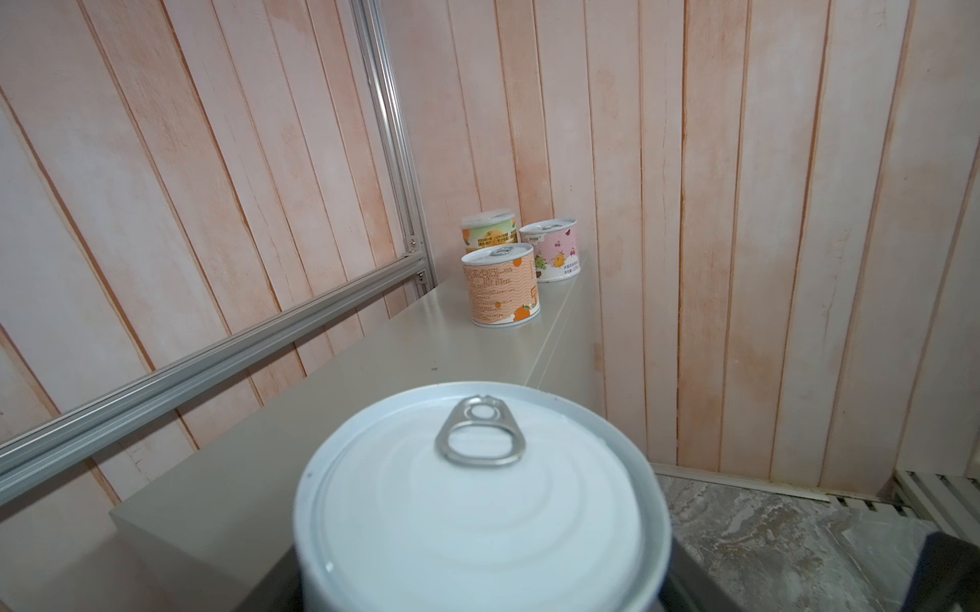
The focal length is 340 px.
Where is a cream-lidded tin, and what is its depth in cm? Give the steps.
Position in the image: (498, 269)
Opposite edges: (468, 291), (535, 280)
Span in the image = √((535 - 468)² + (291 - 280)²) = 68 px
True span ≈ 6.8 cm
Distance = focal length × true span / span in the image = 340 × 6.8 / 68 = 34.0 cm
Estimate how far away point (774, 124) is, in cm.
43.3
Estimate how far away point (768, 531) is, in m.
0.464
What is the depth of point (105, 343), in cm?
30.4
